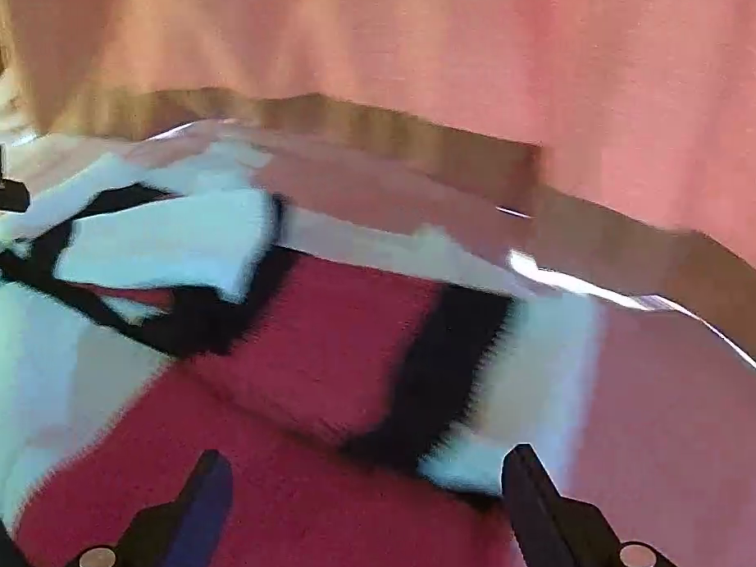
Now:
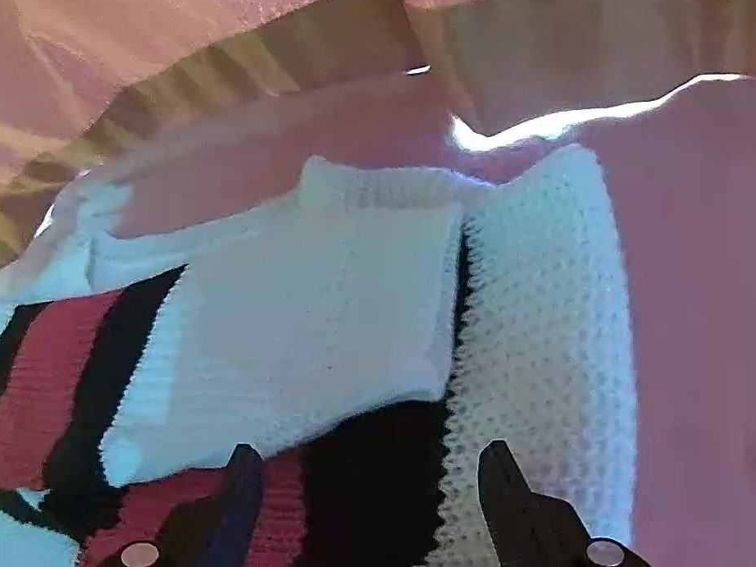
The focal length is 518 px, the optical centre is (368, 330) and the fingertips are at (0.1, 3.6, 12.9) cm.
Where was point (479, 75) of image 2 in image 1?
[553, 237]
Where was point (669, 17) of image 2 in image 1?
[670, 262]
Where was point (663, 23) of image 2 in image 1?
[667, 264]
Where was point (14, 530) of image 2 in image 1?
[85, 332]
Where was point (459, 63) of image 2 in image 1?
[544, 223]
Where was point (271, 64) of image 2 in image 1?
[432, 150]
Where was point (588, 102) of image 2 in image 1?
[596, 282]
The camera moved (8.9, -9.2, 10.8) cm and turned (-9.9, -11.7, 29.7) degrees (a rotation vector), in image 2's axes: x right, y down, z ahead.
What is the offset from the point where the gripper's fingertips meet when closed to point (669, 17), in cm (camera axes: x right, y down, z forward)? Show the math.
In image 1: (670, 262)
Lens distortion: too large to triangulate
Depth ≈ 16.0 cm
Right of the camera ≈ 12.7 cm
Down from the camera ≈ -13.2 cm
From the fingertips = (right, down, depth) - fingertips = (12.7, -13.2, 16.0) - (0.1, 3.6, 12.9) = (12.6, -16.8, 3.1) cm
Between the fingers? no
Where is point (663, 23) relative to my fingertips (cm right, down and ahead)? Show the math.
In image 1: (667, 264)
Lens distortion: too large to triangulate
Depth ≈ 16.4 cm
Right of the camera ≈ 12.6 cm
Down from the camera ≈ -13.0 cm
From the fingertips = (right, down, depth) - fingertips = (12.6, -13.0, 16.4) - (0.1, 3.6, 12.9) = (12.5, -16.6, 3.5) cm
Between the fingers? no
